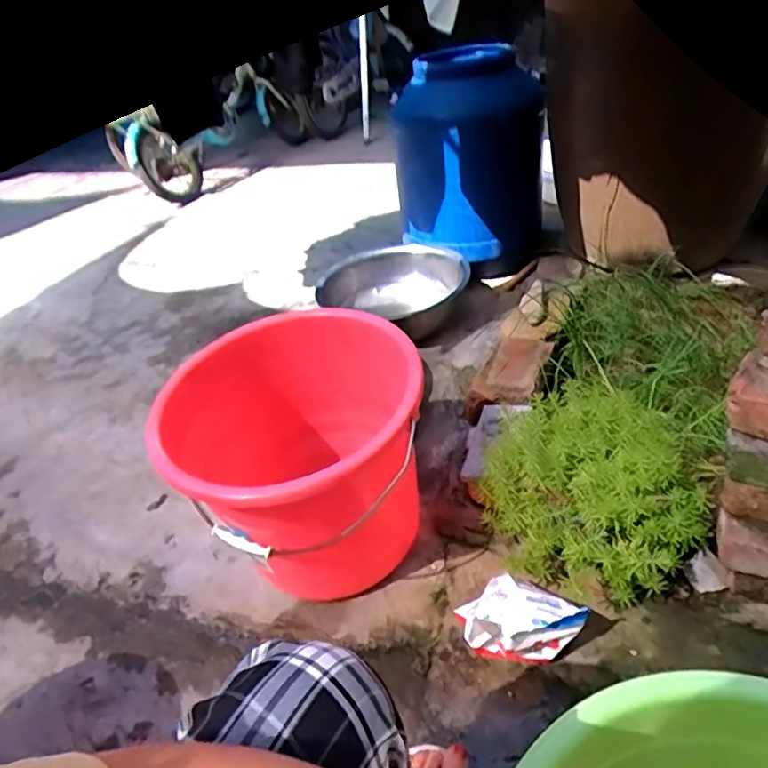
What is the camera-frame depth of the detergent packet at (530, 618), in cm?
71.9
